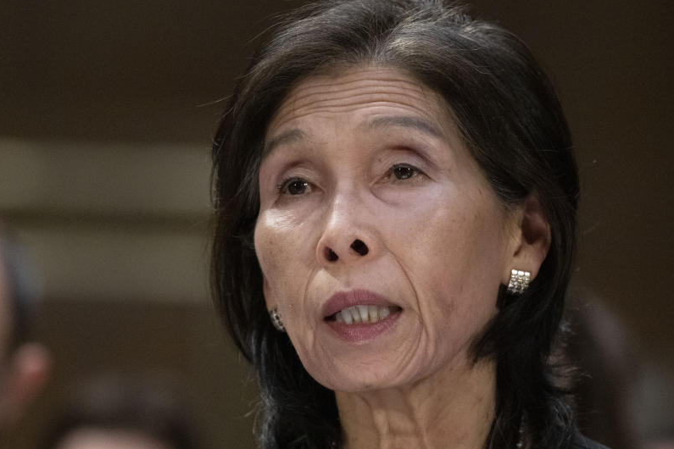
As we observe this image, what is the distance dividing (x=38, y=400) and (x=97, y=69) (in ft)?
4.51

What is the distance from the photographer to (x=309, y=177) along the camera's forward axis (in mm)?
4128

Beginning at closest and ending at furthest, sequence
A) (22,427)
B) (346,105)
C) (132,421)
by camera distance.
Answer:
(346,105), (132,421), (22,427)

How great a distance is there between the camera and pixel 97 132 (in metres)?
8.41

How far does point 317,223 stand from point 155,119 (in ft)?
14.5

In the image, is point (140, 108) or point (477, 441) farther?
point (140, 108)

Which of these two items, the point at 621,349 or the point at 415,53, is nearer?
the point at 415,53

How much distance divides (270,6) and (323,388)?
4.12 metres

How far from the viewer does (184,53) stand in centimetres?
842

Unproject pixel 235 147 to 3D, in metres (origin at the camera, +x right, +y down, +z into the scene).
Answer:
(-0.20, -0.15, 4.42)

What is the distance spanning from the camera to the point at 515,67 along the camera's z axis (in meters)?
4.29

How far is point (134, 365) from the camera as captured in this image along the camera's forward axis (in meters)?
8.03

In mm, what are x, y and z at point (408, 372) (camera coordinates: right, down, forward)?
(121, 251, 3911)

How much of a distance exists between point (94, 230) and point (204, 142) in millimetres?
537

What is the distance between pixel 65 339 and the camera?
26.1ft

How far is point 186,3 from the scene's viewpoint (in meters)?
8.42

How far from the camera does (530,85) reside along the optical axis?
4302mm

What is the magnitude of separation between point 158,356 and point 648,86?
2.09 meters

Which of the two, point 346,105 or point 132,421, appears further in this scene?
point 132,421

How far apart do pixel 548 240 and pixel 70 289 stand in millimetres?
3976

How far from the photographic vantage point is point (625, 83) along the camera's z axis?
8.57m

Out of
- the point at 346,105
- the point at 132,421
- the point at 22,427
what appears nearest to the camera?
the point at 346,105

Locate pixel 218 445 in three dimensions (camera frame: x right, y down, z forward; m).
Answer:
(-0.40, 0.74, 7.75)
